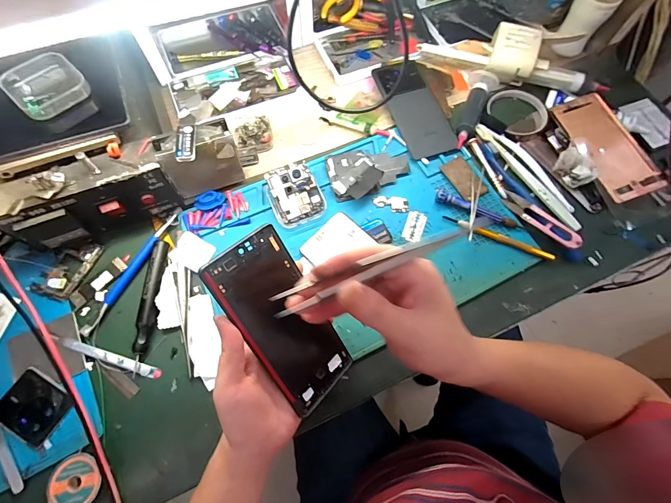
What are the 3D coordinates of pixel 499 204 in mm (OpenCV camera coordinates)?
(211, -61, 438)

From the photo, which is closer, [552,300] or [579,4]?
[552,300]

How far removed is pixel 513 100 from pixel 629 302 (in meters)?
1.288

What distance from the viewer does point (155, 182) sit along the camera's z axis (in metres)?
0.366

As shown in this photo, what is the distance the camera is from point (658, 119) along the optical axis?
0.486 metres

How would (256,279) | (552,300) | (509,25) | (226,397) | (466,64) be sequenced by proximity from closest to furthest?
(226,397) < (256,279) < (552,300) < (509,25) < (466,64)

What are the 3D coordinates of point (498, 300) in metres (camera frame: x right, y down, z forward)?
(0.188, 0.057, 0.393)

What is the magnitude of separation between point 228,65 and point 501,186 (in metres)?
0.429

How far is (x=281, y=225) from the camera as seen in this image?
0.417 metres

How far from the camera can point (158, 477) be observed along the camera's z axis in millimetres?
322

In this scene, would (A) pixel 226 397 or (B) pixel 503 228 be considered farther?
(B) pixel 503 228

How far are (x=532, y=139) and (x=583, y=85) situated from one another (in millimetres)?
102

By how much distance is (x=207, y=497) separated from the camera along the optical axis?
28.4cm

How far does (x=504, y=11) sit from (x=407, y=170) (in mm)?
358

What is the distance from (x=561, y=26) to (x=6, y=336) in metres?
0.854

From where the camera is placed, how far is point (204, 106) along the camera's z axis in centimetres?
48.6

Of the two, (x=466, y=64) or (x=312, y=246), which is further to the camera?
(x=466, y=64)

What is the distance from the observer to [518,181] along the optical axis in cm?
44.6

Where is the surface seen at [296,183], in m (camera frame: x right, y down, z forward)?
(-0.048, -0.084, 0.418)

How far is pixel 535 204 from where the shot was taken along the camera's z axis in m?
0.426

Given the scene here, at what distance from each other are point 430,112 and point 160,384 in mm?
479

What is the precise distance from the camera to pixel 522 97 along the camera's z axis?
0.509 metres

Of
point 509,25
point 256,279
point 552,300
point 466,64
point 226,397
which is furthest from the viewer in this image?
point 466,64
